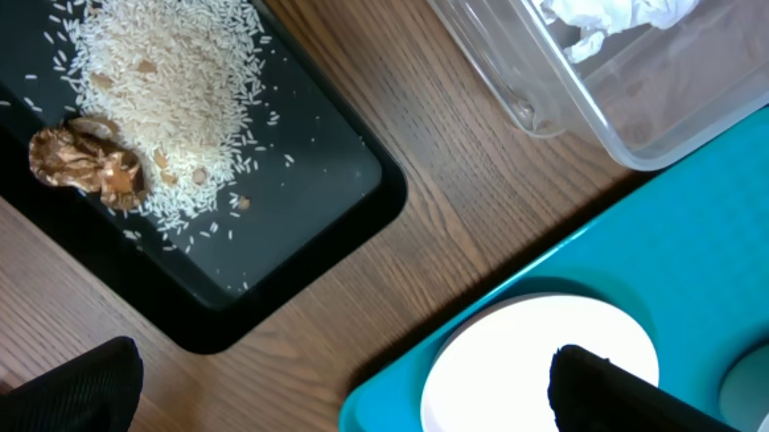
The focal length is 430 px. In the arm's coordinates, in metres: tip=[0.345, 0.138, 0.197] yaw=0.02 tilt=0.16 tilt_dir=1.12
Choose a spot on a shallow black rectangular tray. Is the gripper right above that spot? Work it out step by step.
Shallow black rectangular tray: pixel (319, 197)
Going straight down, the gripper lands at: (325, 167)
Gap right in the picture: about -0.005 m
Gap up in the picture: about -0.022 m
Picture right, in the arm's axes = (cos(yaw), sin(yaw)) = (cos(0.02), sin(0.02)) = (1.000, 0.020)
Picture up, in the arm's axes = (-sin(yaw), cos(yaw)) = (-0.020, 1.000)
Move = gap right * picture right + gap up * picture up = -0.005 * (1.000, 0.020) + (-0.022) * (-0.020, 1.000) = (-0.005, -0.022) m
Target = tip + move = (0.345, 0.138) + (-0.005, -0.022) = (0.340, 0.116) m
Distance to move = sqrt((-0.005)^2 + (-0.022)^2) = 0.023 m
Lined up (within 0.02 m)? 0.023 >= 0.02, so no
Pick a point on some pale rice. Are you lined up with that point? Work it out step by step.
Pale rice: pixel (168, 78)
Going straight down, the gripper lands at: (325, 167)
Gap right in the picture: about -0.096 m
Gap up in the picture: about 0.056 m
Picture right, in the arm's axes = (cos(yaw), sin(yaw)) = (cos(0.02), sin(0.02)) = (1.000, 0.020)
Picture up, in the arm's axes = (-sin(yaw), cos(yaw)) = (-0.020, 1.000)
Move = gap right * picture right + gap up * picture up = -0.096 * (1.000, 0.020) + 0.056 * (-0.020, 1.000) = (-0.097, 0.054) m
Target = tip + move = (0.345, 0.138) + (-0.097, 0.054) = (0.248, 0.192) m
Distance to move = sqrt((-0.097)^2 + 0.054^2) = 0.111 m
Lined up (within 0.02 m)? 0.111 >= 0.02, so no
